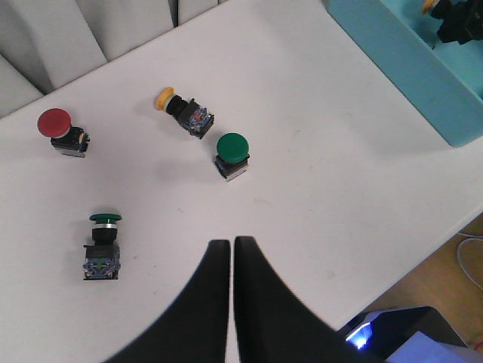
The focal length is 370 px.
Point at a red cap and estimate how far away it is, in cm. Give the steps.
Pixel: (54, 121)
Edges: (38, 123), (70, 123)
Size in the image = 70 - 38 = 32 px
Physical size ≈ 3.7 cm
Depth = focal length * physical size / size in the image = 370 * 3.7 / 32 = 42.8 cm
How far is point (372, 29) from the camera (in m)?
0.539
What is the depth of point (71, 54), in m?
0.507
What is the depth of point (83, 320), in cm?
44.0
